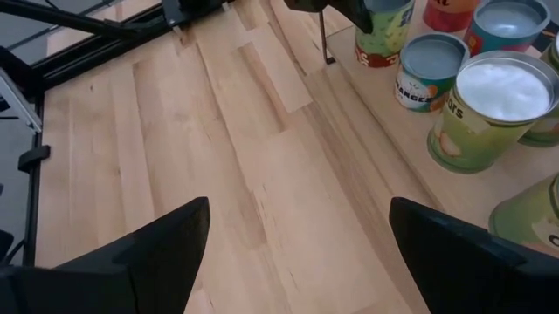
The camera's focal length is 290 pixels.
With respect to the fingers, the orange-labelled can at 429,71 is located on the right.
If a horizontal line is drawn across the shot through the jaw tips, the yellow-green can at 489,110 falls above it.
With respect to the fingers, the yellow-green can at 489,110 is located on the right.
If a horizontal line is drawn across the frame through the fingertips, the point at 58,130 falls above it.
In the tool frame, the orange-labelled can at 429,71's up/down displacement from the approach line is 39 mm up.
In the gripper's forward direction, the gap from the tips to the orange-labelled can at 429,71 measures 210 mm.
